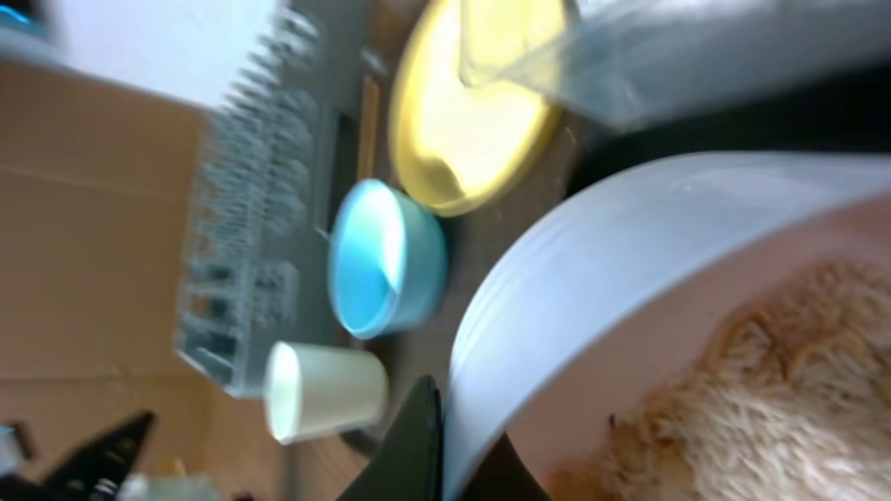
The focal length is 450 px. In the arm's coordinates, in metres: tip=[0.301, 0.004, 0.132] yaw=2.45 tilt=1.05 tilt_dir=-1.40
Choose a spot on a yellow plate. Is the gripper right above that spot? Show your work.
Yellow plate: at (468, 132)
Where the gripper would land: (723, 374)
Error right in the image ≈ -0.160 m
Error up in the image ≈ 0.159 m
Image right, in the arm's axes = (cos(yaw), sin(yaw)) = (cos(2.45), sin(2.45)) = (-0.770, 0.638)
Image up, in the arm's axes = (-sin(yaw), cos(yaw)) = (-0.638, -0.770)
Move = error right * image right + error up * image up = -0.160 * (-0.770, 0.638) + 0.159 * (-0.638, -0.770) = (0.022, -0.225) m
Target = tip + move = (0.301, 0.004) + (0.022, -0.225) = (0.323, -0.221) m
Distance to move = sqrt(0.022^2 + (-0.225)^2) = 0.226 m
Lined up (within 0.02 m)? 0.226 >= 0.02, so no
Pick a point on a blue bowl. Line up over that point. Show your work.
Blue bowl: at (409, 273)
Where the gripper would land: (723, 374)
Error right in the image ≈ -0.181 m
Error up in the image ≈ 0.054 m
Image right, in the arm's axes = (cos(yaw), sin(yaw)) = (cos(2.45), sin(2.45)) = (-0.770, 0.638)
Image up, in the arm's axes = (-sin(yaw), cos(yaw)) = (-0.638, -0.770)
Move = error right * image right + error up * image up = -0.181 * (-0.770, 0.638) + 0.054 * (-0.638, -0.770) = (0.105, -0.157) m
Target = tip + move = (0.301, 0.004) + (0.105, -0.157) = (0.406, -0.153) m
Distance to move = sqrt(0.105^2 + (-0.157)^2) = 0.189 m
Lined up before moving (within 0.02 m)? 0.189 >= 0.02, so no
